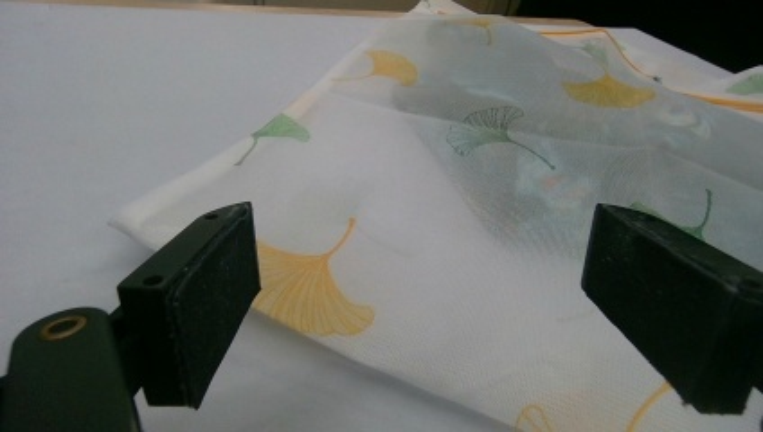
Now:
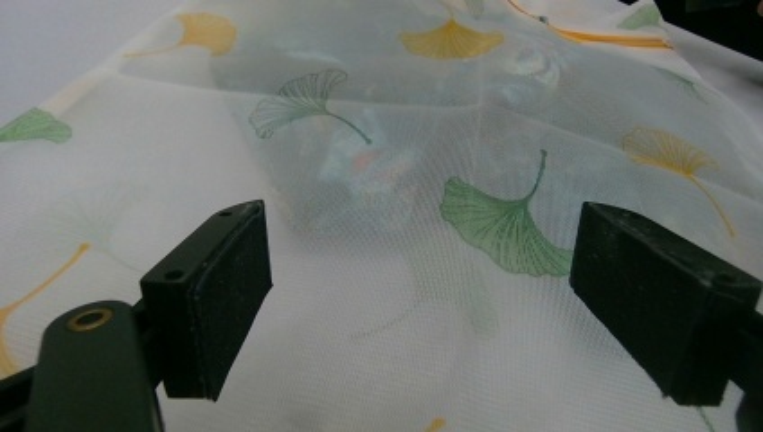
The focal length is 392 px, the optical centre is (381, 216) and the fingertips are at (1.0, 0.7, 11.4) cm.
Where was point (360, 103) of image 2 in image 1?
[537, 136]
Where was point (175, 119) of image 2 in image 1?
[382, 133]
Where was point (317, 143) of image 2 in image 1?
[508, 164]
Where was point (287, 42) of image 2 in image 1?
[463, 80]
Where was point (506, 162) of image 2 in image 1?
[676, 196]
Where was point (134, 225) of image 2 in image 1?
[371, 211]
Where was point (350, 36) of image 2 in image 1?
[517, 81]
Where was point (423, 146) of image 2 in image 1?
[600, 176]
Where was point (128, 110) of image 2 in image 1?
[345, 122]
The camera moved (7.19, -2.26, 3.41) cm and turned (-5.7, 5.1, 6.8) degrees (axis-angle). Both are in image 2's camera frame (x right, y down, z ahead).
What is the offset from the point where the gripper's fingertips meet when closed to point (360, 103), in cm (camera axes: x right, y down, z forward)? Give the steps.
Same point in image 1: (537, 136)
Lens distortion: small
With the camera's turn undone = (537, 136) rotated by (5.7, -5.1, -6.8) degrees = (489, 81)
Disparity in x = 489 − 360 = 129 px
Pixels from centre = 489 − 381 = 108 px
Depth = (focal length × move right − pixels from centre × move ahead) / disparity = (392 × 7.19 − 108 × 3.41) / 129 = (2818.48 − 368.28) / 129 = 2450.2 / 129 = 19.0 cm
Right of the camera = (x − centre x) × depth / focal length = (360 − 381) × 19.0 / 392 = -1.0 cm
Down from the camera = (y − centre y) × depth / focal length = (103 − 216) × 19.0 / 392 = -5.5 cm
Offset = (right, down, depth) − fingertips = (-1.0, -5.5, 19.0) − (1.0, 0.7, 11.4) = (-2.0, -6.2, 7.6) cm
Would closing now pinch that exact spot? no
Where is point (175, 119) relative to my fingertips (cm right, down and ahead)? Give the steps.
Same point in image 1: (382, 133)
Lens distortion: small
With the camera's turn undone = (382, 133) rotated by (5.7, -5.1, -6.8) degrees = (334, 93)
Disparity in x = 334 − 175 = 159 px
Pixels from centre = 334 − 381 = -47 px
Depth = (focal length × move right − pixels from centre × move ahead) / disparity = (392 × 7.19 − (-47) × 3.41) / 159 = (2818.48 − (-160.27)) / 159 = 2978.75 / 159 = 18.7 cm
Right of the camera = (x − centre x) × depth / focal length = (175 − 381) × 18.7 / 392 = -9.8 cm
Down from the camera = (y − centre y) × depth / focal length = (119 − 216) × 18.7 / 392 = -4.6 cm
Offset = (right, down, depth) − fingertips = (-9.8, -4.6, 18.7) − (1.0, 0.7, 11.4) = (-10.8, -5.3, 7.3) cm
Would closing now pinch that exact spot? no
